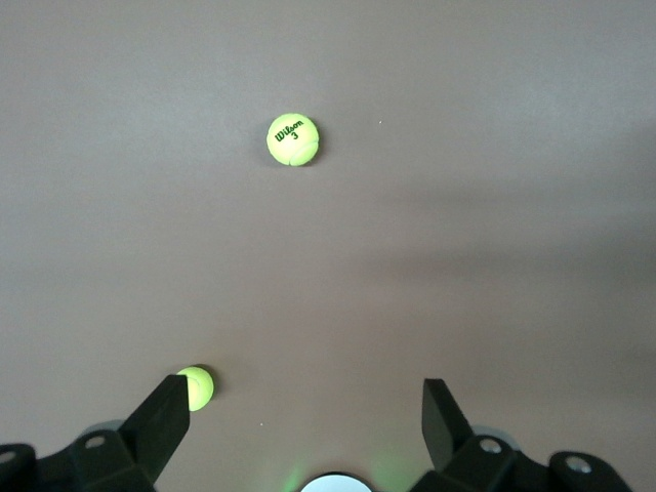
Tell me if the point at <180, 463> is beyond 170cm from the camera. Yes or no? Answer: no
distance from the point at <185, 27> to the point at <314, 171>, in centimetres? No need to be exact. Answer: It's about 26cm.
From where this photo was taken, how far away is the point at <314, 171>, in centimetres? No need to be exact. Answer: The depth is 58cm.
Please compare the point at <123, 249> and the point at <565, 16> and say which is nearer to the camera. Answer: The point at <565, 16>, by the look of it.
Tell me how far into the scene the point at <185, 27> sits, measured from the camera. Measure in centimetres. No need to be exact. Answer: The depth is 54cm.
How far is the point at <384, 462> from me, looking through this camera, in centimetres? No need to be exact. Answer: Its depth is about 70cm.
